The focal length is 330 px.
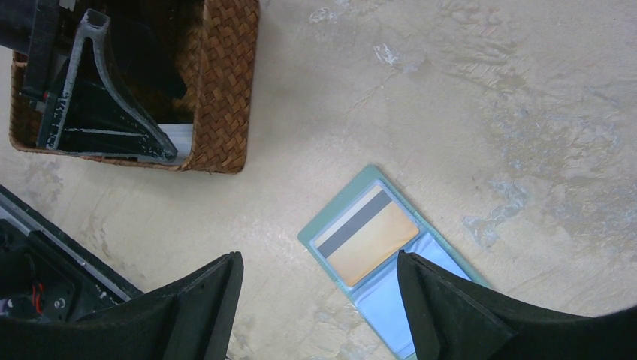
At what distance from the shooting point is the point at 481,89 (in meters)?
0.268

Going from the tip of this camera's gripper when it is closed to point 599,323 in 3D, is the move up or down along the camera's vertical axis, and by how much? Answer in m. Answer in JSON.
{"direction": "up", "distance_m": 0.018}

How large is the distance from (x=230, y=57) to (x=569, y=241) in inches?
12.63

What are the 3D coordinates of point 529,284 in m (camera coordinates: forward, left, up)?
(0.258, -0.165, -0.081)

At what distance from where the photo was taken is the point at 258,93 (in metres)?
0.340

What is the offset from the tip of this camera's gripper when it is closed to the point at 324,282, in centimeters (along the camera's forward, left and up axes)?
(17.4, -0.3, -6.1)

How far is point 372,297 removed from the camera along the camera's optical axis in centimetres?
30.1

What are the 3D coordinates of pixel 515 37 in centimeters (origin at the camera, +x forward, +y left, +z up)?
(25.9, -15.4, 11.7)

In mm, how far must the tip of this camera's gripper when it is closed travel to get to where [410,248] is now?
164

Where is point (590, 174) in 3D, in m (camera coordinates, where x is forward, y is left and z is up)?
(0.243, -0.201, 0.007)

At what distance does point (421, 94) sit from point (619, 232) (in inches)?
7.15

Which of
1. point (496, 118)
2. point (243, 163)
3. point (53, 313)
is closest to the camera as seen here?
point (496, 118)

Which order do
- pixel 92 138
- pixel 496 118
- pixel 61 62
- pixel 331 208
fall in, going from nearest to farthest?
pixel 61 62 → pixel 92 138 → pixel 496 118 → pixel 331 208

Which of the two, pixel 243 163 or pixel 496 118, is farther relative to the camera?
pixel 243 163

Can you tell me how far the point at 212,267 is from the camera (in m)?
0.117

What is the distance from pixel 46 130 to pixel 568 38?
376mm

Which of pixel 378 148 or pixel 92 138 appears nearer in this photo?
pixel 92 138

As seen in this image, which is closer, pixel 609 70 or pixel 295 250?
pixel 609 70

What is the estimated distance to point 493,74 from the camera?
0.265m

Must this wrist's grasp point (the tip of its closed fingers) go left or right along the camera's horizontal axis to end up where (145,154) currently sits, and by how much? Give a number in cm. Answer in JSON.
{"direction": "left", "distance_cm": 13.8}

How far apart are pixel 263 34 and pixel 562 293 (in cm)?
35.7

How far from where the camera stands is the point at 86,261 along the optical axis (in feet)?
1.435

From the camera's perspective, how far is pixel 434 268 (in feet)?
0.373

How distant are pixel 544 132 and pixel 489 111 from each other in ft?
0.143

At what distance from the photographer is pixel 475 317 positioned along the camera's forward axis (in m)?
0.075

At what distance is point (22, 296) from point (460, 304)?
60.2cm

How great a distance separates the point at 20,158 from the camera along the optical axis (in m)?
0.485
